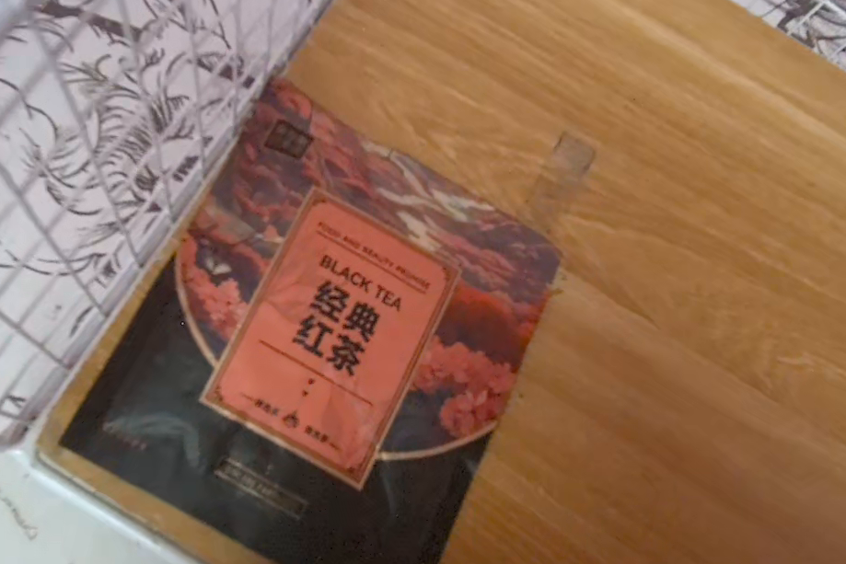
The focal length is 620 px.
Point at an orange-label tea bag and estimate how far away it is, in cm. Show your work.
Position in the image: (312, 378)
Opposite edges: (280, 443), (392, 231)
Apparent size = √((392 - 280)² + (443 - 231)²) = 240 px
Actual size ≈ 4.9 cm
Depth = focal length × actual size / apparent size = 620 × 4.9 / 240 = 12.7 cm
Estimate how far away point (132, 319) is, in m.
0.13
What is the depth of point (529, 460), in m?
0.14
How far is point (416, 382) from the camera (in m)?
0.13
